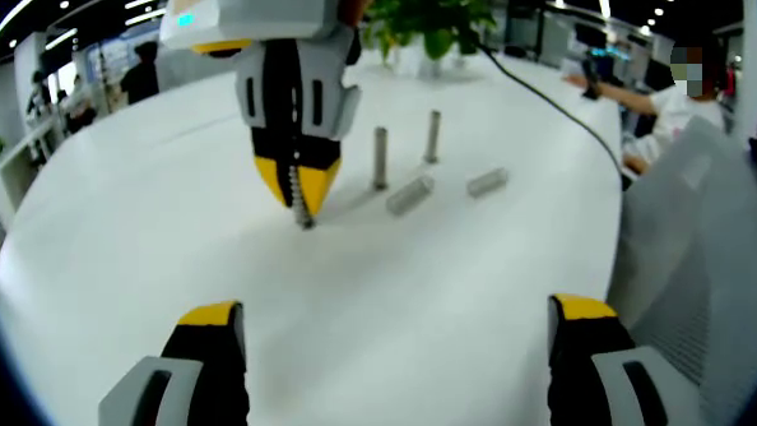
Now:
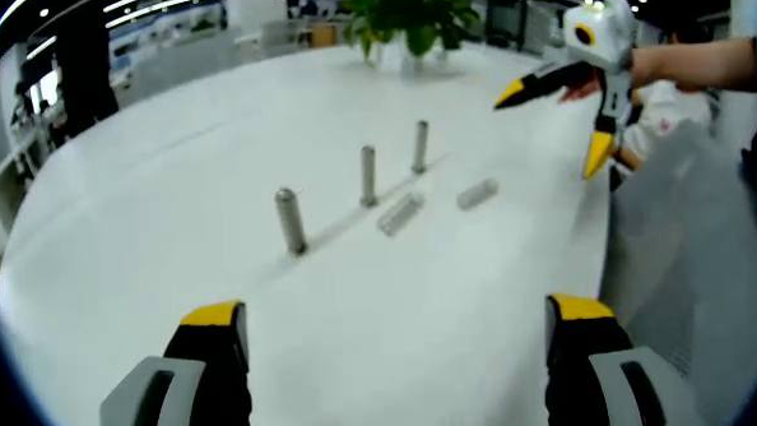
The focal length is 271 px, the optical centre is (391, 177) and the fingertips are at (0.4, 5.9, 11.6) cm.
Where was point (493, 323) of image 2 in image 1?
[499, 309]
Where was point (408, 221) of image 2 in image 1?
[418, 204]
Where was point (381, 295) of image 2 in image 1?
[386, 272]
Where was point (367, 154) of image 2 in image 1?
[379, 136]
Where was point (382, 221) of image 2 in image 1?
[392, 202]
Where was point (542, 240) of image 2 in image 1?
[551, 230]
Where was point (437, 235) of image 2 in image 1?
[446, 218]
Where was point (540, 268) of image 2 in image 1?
[549, 258]
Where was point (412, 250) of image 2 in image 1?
[420, 233]
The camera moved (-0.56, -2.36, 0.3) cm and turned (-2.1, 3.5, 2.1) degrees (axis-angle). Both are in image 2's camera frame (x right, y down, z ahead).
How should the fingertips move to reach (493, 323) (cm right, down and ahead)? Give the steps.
Match in image 1: (499, 309)
Lens distortion: too large to triangulate
Depth ≈ 15.4 cm
Right of the camera ≈ 6.9 cm
Down from the camera ≈ 9.8 cm
From the fingertips = (right, down, depth) − fingertips = (6.9, 9.8, 15.4) − (0.4, 5.9, 11.6) = (6.5, 3.9, 3.8) cm
Between the fingers? no
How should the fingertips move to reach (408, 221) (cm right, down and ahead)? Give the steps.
Match in image 1: (418, 204)
Lens distortion: small
Corrected for the turn = (418, 204) rotated by (2.1, -3.5, -2.1) degrees = (402, 193)
Disparity in y = 193 − 221 = -28 px
Pixels from centre = 193 − 177 = 16 px
Depth = (focal length × move down − pixels from centre × move ahead) ÷ disparity = (271 × (-2.36) − 16 × 0.3) ÷ (-28) = (-639.56 − 4.8) ÷ (-28) = -644.36 ÷ (-28) = 23.0 cm
Right of the camera = (x − centre x) × depth ÷ focal length = (408 − 391) × 23.0 ÷ 271 = 1.4 cm
Down from the camera = (y − centre y) × depth ÷ focal length = (221 − 177) × 23.0 ÷ 271 = 3.7 cm
From the fingertips = (right, down, depth) − fingertips = (1.4, 3.7, 23.0) − (0.4, 5.9, 11.6) = (1.0, -2.2, 11.4) cm
Between the fingers? no
